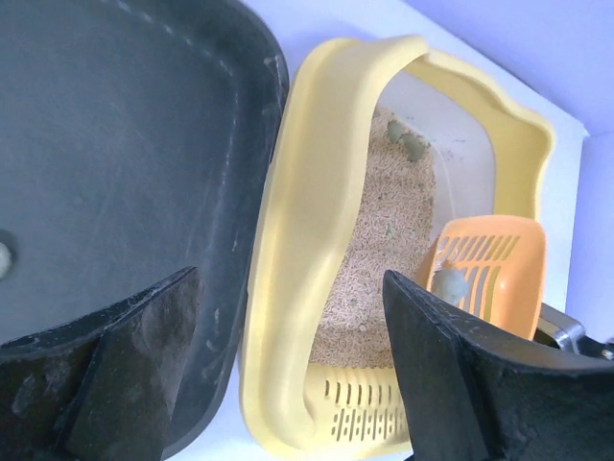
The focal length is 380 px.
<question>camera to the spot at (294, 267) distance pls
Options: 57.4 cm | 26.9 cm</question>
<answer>26.9 cm</answer>
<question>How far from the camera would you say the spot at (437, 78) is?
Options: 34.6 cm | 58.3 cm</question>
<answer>34.6 cm</answer>
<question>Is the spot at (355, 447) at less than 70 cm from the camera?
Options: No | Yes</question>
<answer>Yes</answer>
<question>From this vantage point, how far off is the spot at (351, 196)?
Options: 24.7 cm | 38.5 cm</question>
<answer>24.7 cm</answer>
